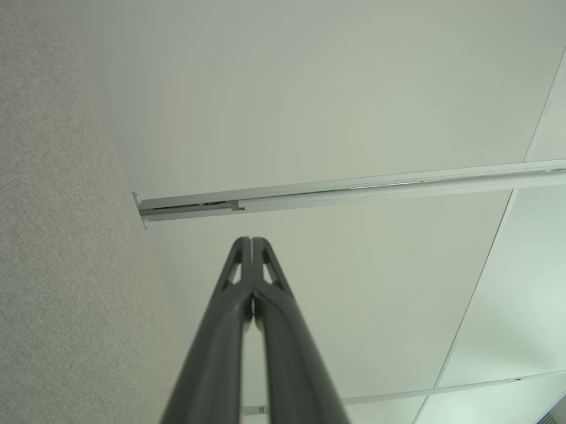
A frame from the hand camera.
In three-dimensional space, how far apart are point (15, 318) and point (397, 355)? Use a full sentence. Taking depth into account, point (15, 318) and point (397, 355) are 130.3 centimeters apart.
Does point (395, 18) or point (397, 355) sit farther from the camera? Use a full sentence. Of the pair point (395, 18) and point (397, 355), the one farther out is point (397, 355).
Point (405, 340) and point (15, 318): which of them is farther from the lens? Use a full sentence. Between point (405, 340) and point (15, 318), the object deeper in the scene is point (405, 340).
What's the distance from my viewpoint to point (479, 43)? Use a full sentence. Point (479, 43) sits 65.3 centimeters from the camera.
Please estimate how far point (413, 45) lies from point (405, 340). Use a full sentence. Point (413, 45) and point (405, 340) sit about 100.4 centimeters from each other.
